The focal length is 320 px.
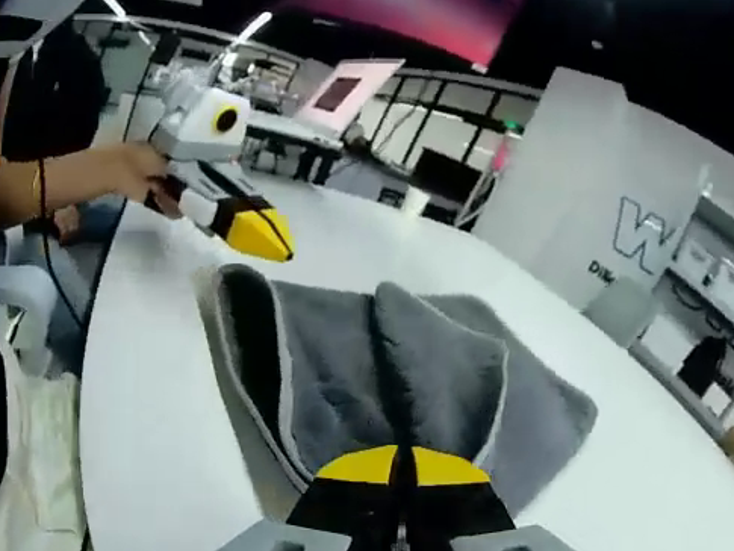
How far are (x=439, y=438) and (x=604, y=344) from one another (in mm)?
852

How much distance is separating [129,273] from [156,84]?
0.570 ft

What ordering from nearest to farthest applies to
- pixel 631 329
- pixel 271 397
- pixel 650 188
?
pixel 271 397, pixel 631 329, pixel 650 188

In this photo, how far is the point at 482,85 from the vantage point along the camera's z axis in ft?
13.125

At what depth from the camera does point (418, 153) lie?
4808mm

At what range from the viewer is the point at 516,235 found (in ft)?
9.752

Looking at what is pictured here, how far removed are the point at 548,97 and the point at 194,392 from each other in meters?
3.786

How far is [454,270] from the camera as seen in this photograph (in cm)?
64.6

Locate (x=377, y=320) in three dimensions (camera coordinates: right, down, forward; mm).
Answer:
(9, 40, 283)

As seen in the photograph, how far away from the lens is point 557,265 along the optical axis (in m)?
2.757

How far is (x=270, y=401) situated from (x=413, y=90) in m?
5.806

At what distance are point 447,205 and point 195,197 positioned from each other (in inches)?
118.94

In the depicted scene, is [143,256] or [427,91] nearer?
[143,256]

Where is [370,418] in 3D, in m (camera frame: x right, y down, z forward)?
(0.001, 0.088, 0.184)

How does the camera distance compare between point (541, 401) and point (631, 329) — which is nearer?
point (541, 401)

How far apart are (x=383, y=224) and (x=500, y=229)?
2730mm

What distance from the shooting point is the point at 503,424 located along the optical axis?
0.752 ft

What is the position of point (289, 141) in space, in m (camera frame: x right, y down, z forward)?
(-0.178, -0.306, 0.670)

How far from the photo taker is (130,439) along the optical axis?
0.113 meters

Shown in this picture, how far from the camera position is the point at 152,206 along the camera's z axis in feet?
0.917

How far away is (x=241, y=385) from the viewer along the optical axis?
166 millimetres

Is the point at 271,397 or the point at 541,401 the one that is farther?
the point at 541,401

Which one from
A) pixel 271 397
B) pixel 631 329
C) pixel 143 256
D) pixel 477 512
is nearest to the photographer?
pixel 477 512
